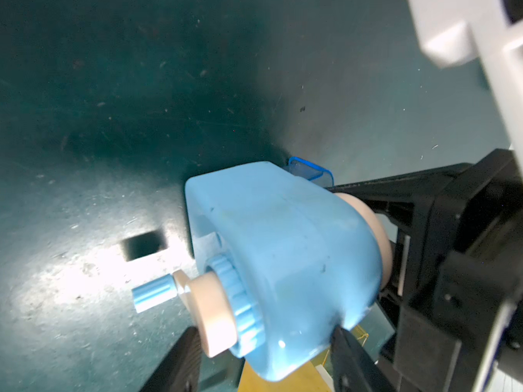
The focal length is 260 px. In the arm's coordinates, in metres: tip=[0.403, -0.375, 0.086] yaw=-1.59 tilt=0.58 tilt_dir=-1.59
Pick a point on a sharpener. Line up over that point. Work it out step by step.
Sharpener: at (285, 261)
Where the gripper would land: (267, 344)
Gap right in the picture ≈ 0.006 m
Gap up in the picture ≈ 0.034 m
Picture right, in the arm's axes = (cos(yaw), sin(yaw)) = (cos(-1.59), sin(-1.59)) = (-0.019, -1.000)
Picture up, in the arm's axes = (-sin(yaw), cos(yaw)) = (1.000, -0.019)
Move = gap right · picture right + gap up · picture up = 0.006 · (-0.019, -1.000) + 0.034 · (1.000, -0.019) = (0.034, -0.007) m
Target = tip + move = (0.403, -0.375) + (0.034, -0.007) = (0.437, -0.382) m
Length of the move = √(0.034² + (-0.007)²) = 0.035 m
Lined up before the move (within 0.02 m)? 0.035 ≥ 0.02, so no
